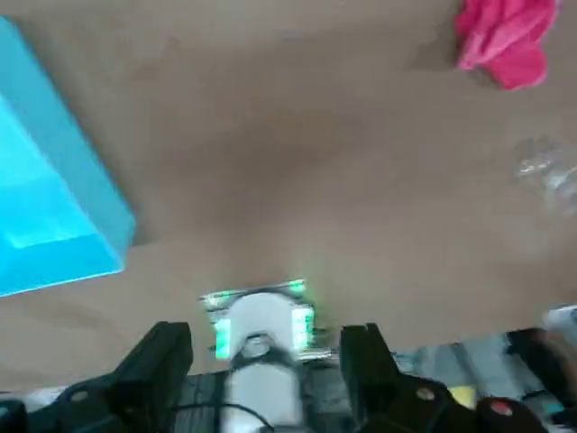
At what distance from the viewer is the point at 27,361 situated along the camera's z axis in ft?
2.531

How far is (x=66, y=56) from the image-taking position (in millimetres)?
414

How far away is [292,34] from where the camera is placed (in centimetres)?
41.1

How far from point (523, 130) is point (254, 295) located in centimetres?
51.4

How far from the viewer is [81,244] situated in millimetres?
553

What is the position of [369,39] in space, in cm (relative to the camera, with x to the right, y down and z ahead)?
(9.4, -21.9, 41.8)

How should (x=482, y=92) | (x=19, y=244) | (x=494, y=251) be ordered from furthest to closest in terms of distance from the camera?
(x=494, y=251), (x=19, y=244), (x=482, y=92)

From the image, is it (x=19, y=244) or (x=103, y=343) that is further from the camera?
(x=103, y=343)

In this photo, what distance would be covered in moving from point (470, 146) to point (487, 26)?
172mm

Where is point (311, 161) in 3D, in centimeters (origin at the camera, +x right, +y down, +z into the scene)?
(3.0, -8.7, 51.2)

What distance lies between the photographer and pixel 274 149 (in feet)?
1.635

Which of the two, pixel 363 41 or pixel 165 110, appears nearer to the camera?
pixel 363 41

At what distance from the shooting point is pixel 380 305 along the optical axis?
2.351 feet

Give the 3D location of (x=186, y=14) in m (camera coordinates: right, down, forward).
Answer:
(-0.120, -0.234, 0.394)

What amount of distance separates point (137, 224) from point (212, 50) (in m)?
0.300

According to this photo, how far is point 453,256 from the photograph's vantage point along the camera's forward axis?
0.642 m

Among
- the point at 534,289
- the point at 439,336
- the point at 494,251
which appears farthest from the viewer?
the point at 439,336

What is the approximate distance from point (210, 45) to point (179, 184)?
0.203 m

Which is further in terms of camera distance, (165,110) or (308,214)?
(308,214)

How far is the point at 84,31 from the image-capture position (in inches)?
15.70

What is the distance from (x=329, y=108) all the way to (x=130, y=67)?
0.255 metres

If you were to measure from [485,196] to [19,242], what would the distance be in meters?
0.771

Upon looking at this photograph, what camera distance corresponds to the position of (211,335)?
2.451 ft
